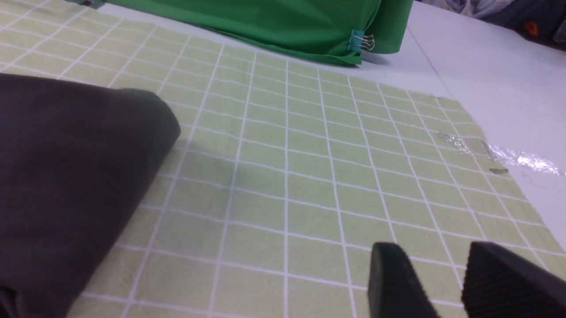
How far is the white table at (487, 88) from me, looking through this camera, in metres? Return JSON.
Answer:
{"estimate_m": 0.710}
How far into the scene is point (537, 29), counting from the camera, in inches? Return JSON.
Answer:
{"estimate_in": 46.1}
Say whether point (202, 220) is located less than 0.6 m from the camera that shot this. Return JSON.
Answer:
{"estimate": true}
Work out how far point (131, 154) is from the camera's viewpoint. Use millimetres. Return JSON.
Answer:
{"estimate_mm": 267}
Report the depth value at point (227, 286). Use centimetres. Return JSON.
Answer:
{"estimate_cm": 26.3}
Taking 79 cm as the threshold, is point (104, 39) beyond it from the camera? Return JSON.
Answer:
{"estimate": false}
